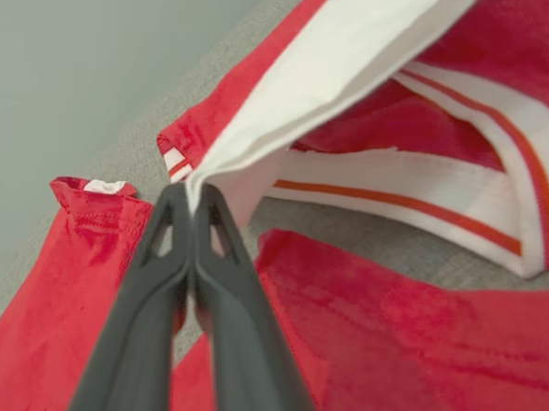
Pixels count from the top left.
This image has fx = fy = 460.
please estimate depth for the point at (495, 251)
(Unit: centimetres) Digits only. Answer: 13.8
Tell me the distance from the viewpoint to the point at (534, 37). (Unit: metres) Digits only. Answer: 0.155
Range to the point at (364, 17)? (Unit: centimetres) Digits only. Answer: 10.9
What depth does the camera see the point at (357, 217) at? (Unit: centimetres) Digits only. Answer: 16.7
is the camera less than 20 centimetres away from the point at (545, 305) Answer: yes
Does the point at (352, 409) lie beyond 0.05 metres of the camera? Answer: yes
